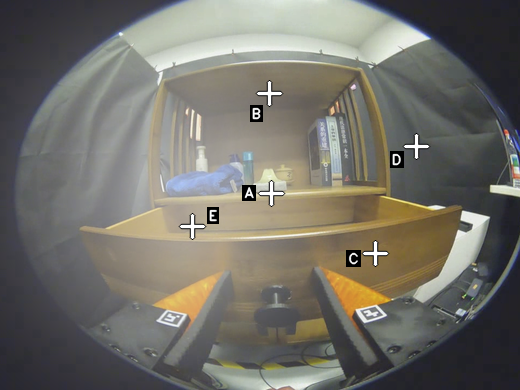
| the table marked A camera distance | 37.9 centimetres |
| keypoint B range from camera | 54.1 centimetres |
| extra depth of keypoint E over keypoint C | 33.4 centimetres |
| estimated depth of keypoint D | 98.0 centimetres |
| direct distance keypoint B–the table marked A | 44.8 centimetres |
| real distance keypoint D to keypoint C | 154.3 centimetres |
